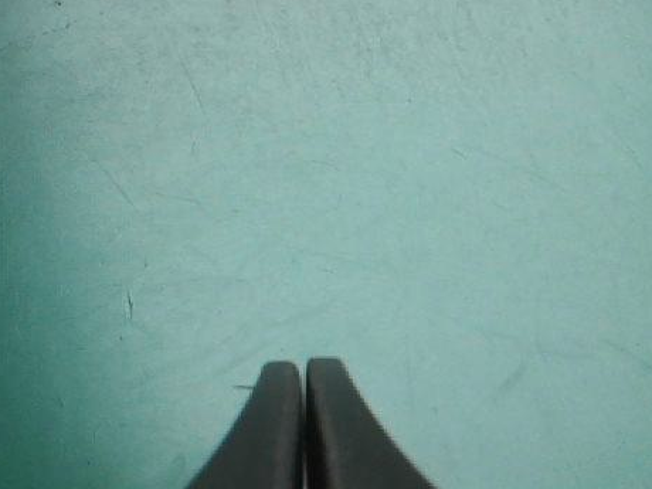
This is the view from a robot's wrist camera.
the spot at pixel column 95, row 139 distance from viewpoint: 10 inches
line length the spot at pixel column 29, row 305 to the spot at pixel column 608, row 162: 9 inches
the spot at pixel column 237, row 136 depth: 11 inches
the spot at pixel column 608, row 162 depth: 12 inches
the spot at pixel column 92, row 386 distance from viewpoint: 9 inches
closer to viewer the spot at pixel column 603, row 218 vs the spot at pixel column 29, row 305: the spot at pixel column 29, row 305
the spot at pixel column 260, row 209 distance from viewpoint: 11 inches
